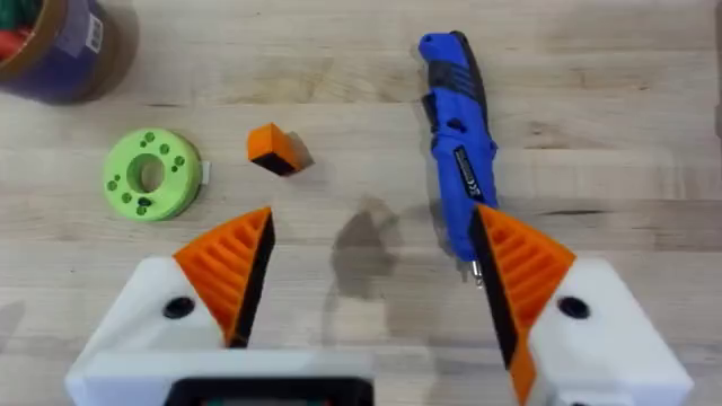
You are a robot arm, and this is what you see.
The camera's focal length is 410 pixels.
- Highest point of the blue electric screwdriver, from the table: 45 mm
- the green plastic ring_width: 90 mm
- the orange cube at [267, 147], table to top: 84 mm
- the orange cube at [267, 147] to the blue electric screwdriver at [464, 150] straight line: 160 mm
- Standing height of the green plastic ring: 24 mm
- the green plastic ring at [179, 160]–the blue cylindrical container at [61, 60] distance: 125 mm
